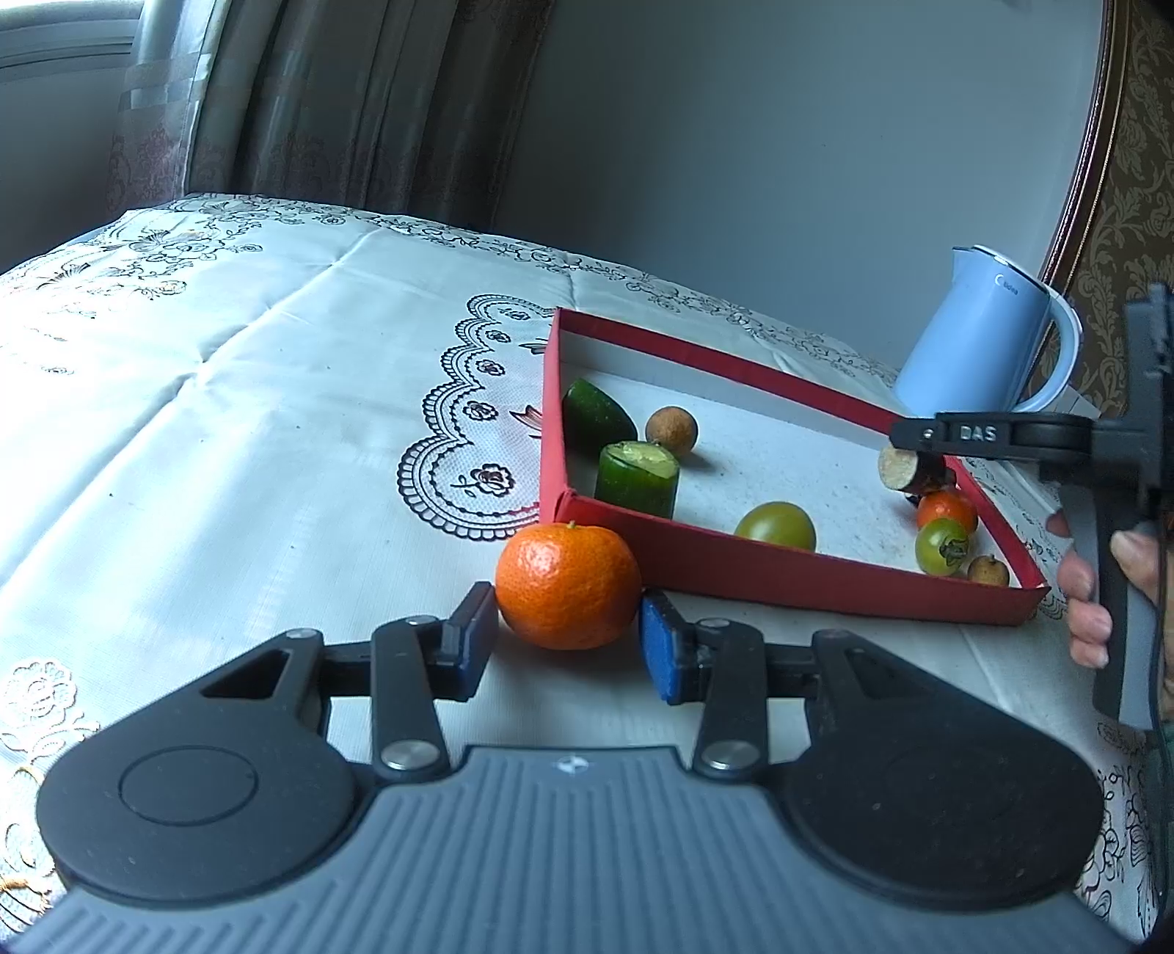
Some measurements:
Question: If the orange-red tomato located at (x=947, y=511) should be pushed toward the brown longan located at (x=672, y=430), do the fingers go on its left or right side in the camera image?
Answer: right

Question: Suppose a hand passes sideways just in front of the lens, blocking the cut cucumber later than the orange-red tomato located at (x=947, y=511). From which side, right or left, did it enter?
Answer: right

Question: Putting the orange mandarin located at (x=569, y=588) into the spot the small longan located at (x=989, y=571) currently occupies means moving it which way in the image, left or right?
Answer: right

Question: To move the chunk toward the middle of the image, do I slide it left or right?
Answer: left

Question: Pulling the small longan located at (x=989, y=571) to centre it in the picture: is the leading edge its left or right side?
Answer: left

Question: If the chunk were in the middle of the frame, which direction, right or left, would the camera turn to put the orange mandarin located at (x=569, y=588) there instead?
Answer: left

